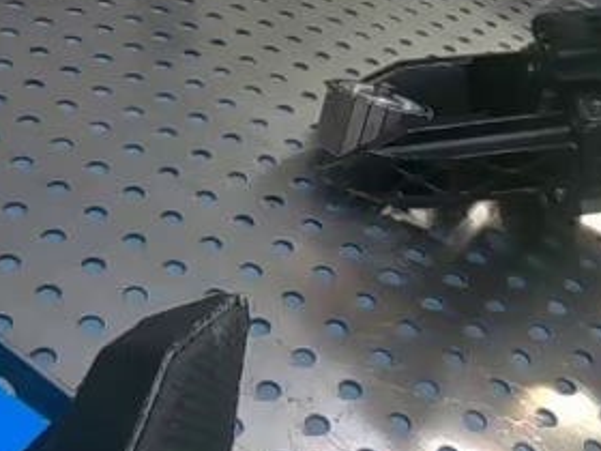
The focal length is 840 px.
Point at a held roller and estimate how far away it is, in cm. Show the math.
Location: (368, 117)
Edges: (318, 119), (432, 119)
Size in pixels = 432 - 318 = 114 px
True size: about 3.8 cm
Depth = focal length * true size / size in pixels = 840 * 3.8 / 114 = 28.0 cm
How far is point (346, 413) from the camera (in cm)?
20.4
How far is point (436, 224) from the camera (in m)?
0.272
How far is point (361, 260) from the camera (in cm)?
24.8
